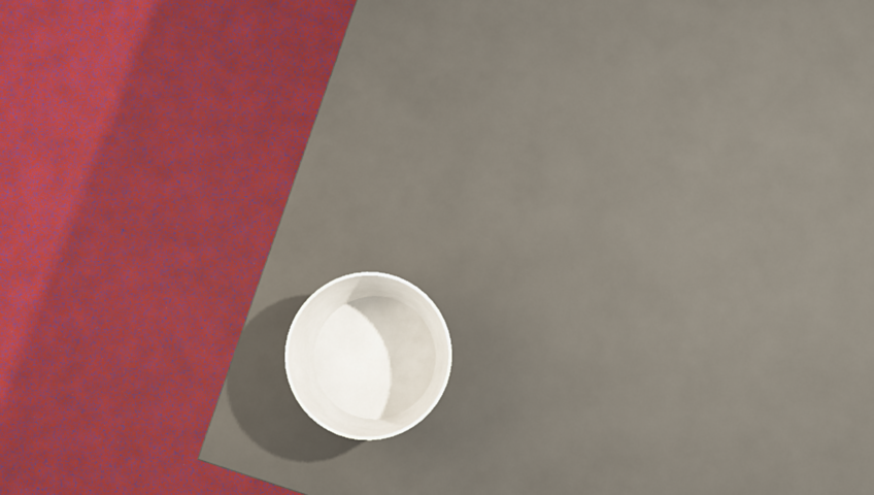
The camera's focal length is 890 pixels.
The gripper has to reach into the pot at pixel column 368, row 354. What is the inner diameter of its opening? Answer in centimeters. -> 19 centimeters
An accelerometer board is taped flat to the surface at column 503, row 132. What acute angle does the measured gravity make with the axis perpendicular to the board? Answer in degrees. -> 0 deg
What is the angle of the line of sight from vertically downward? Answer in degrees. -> 8 deg
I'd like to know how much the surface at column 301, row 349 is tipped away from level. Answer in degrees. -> 82 deg
